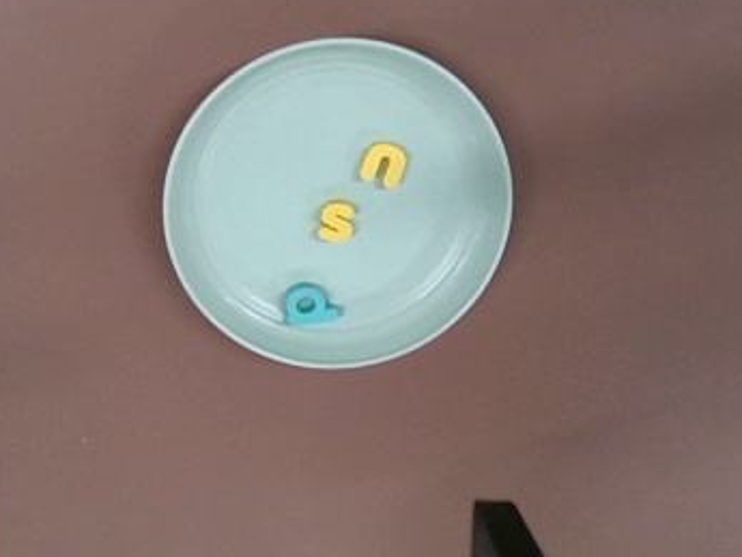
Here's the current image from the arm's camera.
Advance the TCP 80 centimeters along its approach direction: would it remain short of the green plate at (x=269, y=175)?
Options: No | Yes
No
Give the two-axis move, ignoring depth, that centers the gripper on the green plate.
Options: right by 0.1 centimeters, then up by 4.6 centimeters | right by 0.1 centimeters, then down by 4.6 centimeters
right by 0.1 centimeters, then up by 4.6 centimeters
